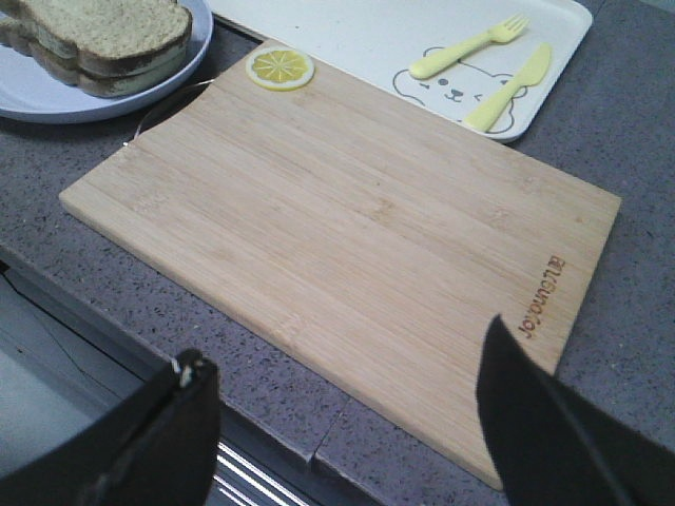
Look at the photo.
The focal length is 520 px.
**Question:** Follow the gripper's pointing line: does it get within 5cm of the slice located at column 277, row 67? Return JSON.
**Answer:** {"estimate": false}

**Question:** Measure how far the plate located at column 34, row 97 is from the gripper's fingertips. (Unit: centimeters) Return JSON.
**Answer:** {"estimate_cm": 42.7}

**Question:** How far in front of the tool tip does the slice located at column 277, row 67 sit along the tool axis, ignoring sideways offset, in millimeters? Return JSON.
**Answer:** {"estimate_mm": 374}

